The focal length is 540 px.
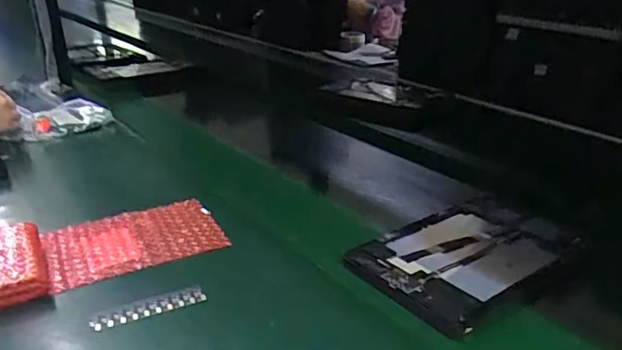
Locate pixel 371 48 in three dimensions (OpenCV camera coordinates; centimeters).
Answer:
(18.9, -39.3, 170.2)

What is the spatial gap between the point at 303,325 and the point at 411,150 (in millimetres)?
468

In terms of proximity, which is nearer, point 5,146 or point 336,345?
point 336,345

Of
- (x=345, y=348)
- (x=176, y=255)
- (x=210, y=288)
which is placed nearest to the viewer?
(x=345, y=348)

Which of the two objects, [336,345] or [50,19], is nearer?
[336,345]

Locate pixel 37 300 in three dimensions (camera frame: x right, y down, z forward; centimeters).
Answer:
(-25.0, 11.6, 50.3)

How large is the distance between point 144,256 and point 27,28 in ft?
2.469

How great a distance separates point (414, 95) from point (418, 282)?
2.470ft

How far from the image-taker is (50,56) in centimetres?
111.6

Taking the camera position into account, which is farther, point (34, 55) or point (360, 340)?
point (34, 55)

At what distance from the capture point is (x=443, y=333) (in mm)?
448

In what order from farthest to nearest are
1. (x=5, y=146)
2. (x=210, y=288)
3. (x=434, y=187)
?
1. (x=5, y=146)
2. (x=434, y=187)
3. (x=210, y=288)

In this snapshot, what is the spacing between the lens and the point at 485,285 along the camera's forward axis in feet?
1.616

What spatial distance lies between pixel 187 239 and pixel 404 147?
17.06 inches

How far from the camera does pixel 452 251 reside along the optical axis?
556 millimetres

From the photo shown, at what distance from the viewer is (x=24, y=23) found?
1089mm

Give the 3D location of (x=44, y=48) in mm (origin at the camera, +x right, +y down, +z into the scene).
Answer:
(-524, -248, 1108)

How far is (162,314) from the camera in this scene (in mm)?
487

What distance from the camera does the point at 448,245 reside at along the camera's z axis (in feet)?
1.847

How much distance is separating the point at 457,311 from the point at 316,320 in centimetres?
12.4

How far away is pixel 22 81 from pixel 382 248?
37.26 inches

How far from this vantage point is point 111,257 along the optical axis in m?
0.562

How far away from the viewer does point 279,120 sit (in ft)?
4.227
